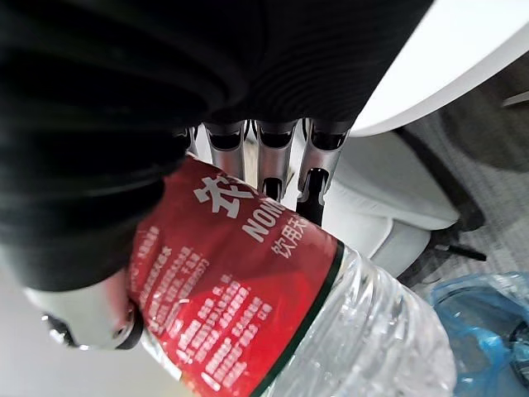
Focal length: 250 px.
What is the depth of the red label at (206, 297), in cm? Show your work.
Actual span ≈ 6.5 cm
Endpoints: (170, 359), (265, 197)
Span in pixels = √((265 − 170)² + (359 − 197)²) = 188 px
Depth = focal length × actual span / span in pixels = 250 × 6.5 / 188 = 8.6 cm
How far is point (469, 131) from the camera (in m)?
0.693
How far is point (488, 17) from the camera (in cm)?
15.2
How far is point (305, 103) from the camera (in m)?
0.073
